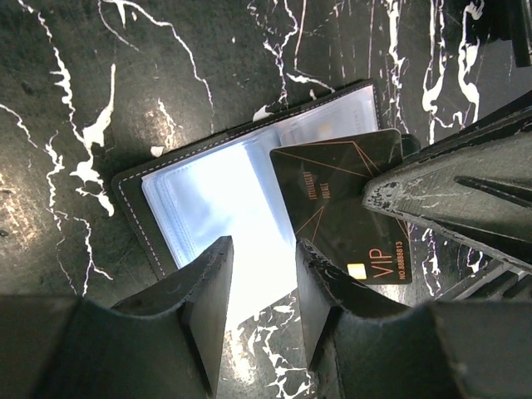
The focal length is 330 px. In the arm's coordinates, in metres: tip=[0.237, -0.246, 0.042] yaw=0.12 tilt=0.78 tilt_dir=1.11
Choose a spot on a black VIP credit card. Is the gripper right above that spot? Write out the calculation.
Black VIP credit card: pixel (324, 176)
Where the gripper would land: (242, 230)
Error right in the image ≈ 0.022 m
Error up in the image ≈ 0.032 m
Image right, in the arm's axes = (cos(yaw), sin(yaw)) = (cos(0.12), sin(0.12)) = (0.993, 0.120)
Image up, in the arm's axes = (-sin(yaw), cos(yaw)) = (-0.120, 0.993)
Move = error right × image right + error up × image up = 0.022 × (0.993, 0.120) + 0.032 × (-0.120, 0.993) = (0.018, 0.034) m
Goal = tip + move = (0.237, -0.246) + (0.018, 0.034) = (0.255, -0.212) m
Length of the move = √(0.018² + 0.034²) = 0.038 m
Lined up (within 0.02 m)? 0.038 ≥ 0.02, so no
